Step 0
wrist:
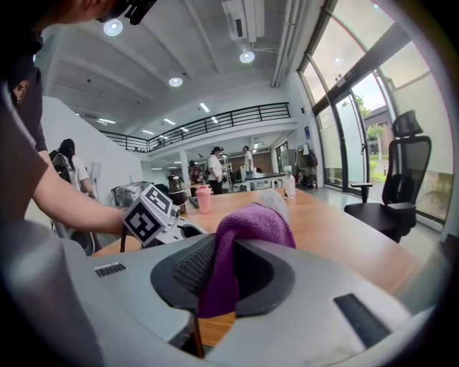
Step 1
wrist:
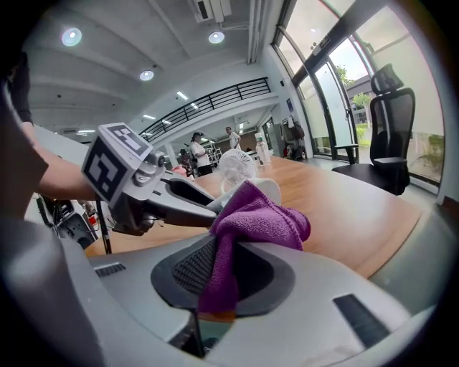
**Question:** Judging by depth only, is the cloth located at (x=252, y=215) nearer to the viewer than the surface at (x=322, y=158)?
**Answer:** Yes

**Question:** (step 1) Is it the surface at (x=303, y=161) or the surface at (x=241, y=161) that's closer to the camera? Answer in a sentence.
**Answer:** The surface at (x=241, y=161) is closest.

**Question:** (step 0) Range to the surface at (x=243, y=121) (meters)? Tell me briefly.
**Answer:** Maybe 4.21 metres.

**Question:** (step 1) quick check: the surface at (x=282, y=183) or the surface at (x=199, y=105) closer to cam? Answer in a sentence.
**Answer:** The surface at (x=282, y=183) is nearer.

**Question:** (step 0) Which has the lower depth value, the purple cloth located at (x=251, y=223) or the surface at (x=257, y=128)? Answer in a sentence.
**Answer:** That's the purple cloth located at (x=251, y=223).

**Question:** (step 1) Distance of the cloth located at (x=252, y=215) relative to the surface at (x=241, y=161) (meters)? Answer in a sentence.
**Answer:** My estimate is 0.26 metres.

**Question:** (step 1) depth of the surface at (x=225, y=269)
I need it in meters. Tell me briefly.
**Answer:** 0.09 metres or so.

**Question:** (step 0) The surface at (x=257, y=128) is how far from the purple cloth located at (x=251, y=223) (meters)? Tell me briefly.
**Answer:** ~4.67 metres

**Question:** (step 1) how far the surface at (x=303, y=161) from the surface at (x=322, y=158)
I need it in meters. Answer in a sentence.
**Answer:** That's roughly 0.60 metres.

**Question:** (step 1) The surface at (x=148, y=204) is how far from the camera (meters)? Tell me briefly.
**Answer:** 0.10 metres or so.

